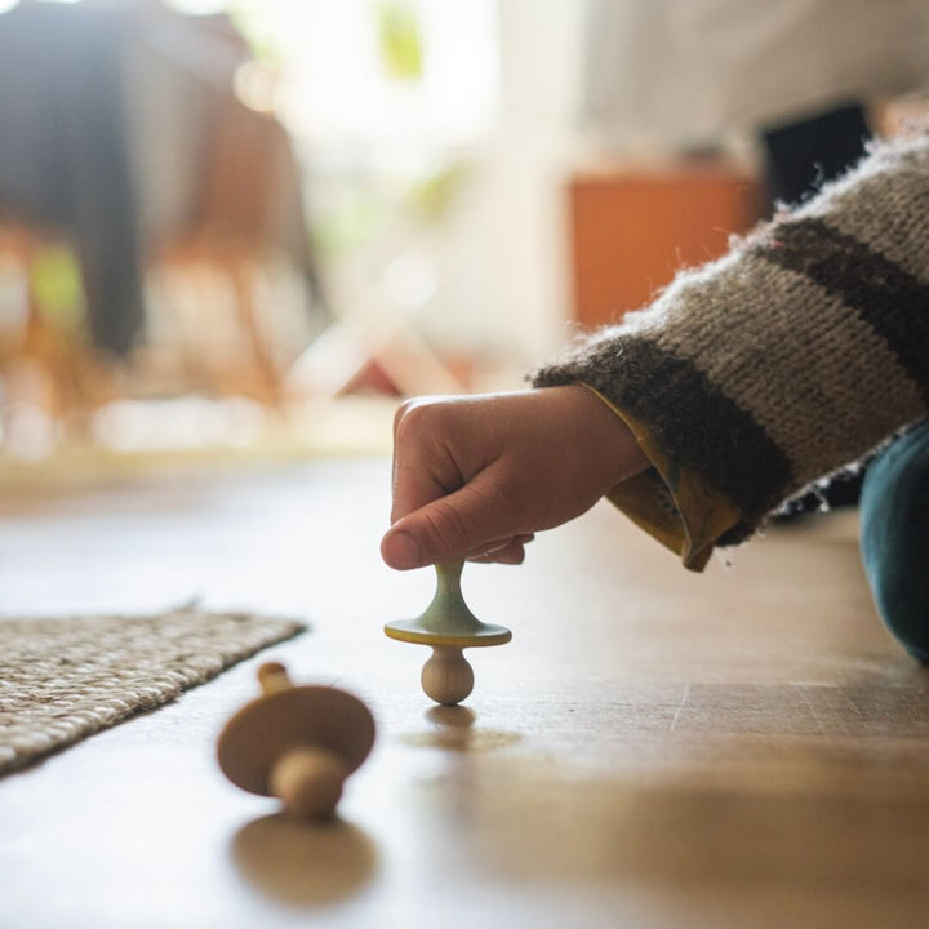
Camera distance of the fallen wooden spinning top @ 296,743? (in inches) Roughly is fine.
Approx. 25 inches
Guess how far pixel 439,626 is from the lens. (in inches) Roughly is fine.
Approx. 29 inches
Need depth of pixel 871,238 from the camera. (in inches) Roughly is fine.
Approx. 30 inches
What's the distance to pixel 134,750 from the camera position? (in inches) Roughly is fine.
Approx. 28 inches
